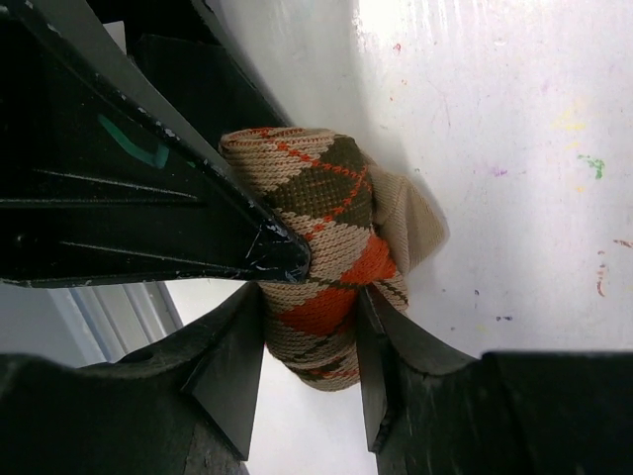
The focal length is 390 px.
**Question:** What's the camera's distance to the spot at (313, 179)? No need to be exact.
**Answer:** 11 centimetres.

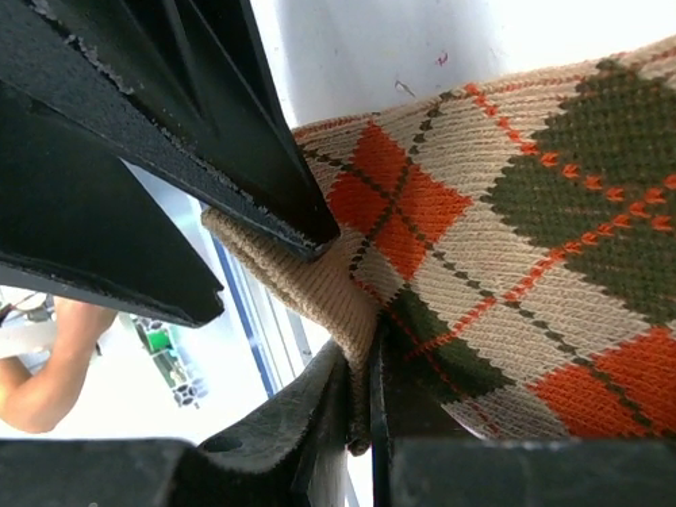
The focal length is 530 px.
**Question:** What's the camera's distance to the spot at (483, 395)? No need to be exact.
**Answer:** 11 centimetres.

